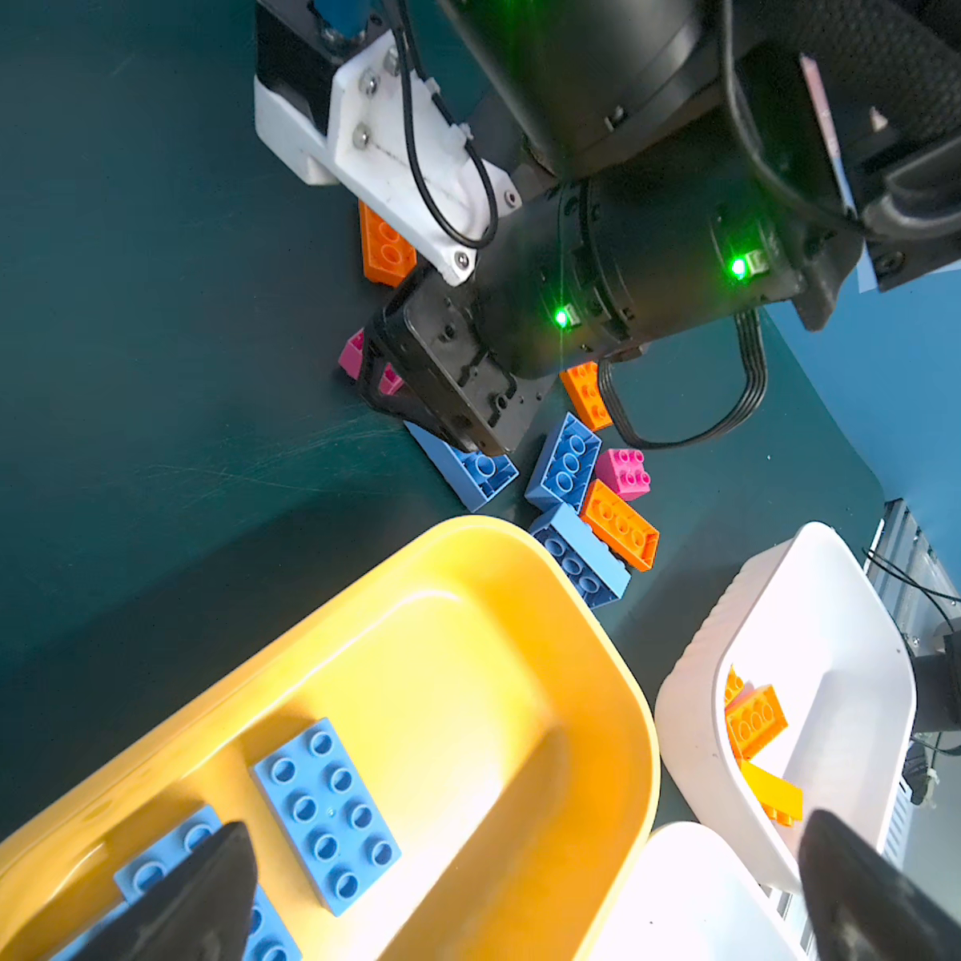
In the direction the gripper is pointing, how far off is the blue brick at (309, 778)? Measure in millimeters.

Around 90 mm

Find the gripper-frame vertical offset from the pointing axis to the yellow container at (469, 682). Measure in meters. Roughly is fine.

Down 0.11 m

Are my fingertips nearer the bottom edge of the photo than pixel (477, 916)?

No

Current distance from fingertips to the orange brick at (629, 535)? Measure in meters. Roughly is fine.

Around 0.30 m

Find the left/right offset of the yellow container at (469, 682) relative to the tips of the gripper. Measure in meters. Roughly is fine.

Left 0.03 m

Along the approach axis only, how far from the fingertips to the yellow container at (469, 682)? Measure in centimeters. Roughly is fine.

Around 16 cm

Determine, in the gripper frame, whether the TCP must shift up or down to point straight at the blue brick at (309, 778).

Down

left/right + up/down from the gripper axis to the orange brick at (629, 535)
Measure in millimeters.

Right 78 mm and down 86 mm

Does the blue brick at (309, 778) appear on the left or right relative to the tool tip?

Left

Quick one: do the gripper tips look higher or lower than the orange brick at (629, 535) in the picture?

Lower

